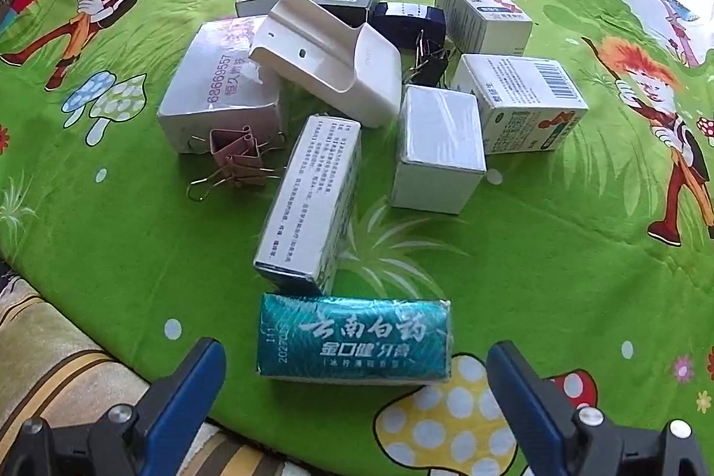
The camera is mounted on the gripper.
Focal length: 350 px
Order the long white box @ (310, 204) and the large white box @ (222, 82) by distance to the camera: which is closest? long white box
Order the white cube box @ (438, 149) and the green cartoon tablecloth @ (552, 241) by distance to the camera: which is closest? white cube box
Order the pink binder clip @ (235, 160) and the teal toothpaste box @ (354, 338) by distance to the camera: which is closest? teal toothpaste box
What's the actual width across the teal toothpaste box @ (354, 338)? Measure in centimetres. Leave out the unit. 3.1
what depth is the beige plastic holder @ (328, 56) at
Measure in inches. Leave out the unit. 7.2
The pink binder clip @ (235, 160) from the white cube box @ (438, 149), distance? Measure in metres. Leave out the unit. 0.089
